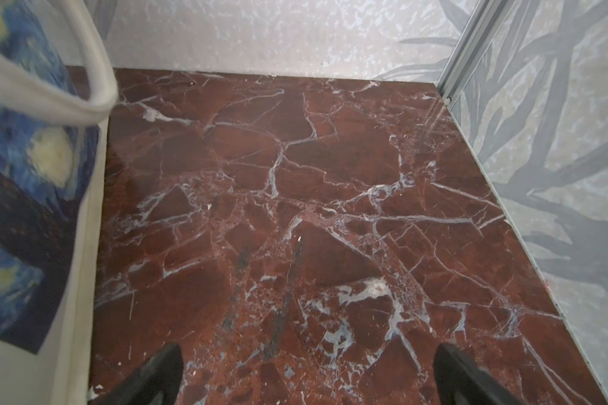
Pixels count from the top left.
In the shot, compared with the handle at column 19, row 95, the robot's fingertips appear lower.
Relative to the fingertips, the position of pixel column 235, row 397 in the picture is lower.
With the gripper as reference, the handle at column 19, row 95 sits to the left.
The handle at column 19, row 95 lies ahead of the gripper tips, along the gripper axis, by 5 cm.
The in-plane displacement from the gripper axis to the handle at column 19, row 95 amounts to 11 cm left and 8 cm up.
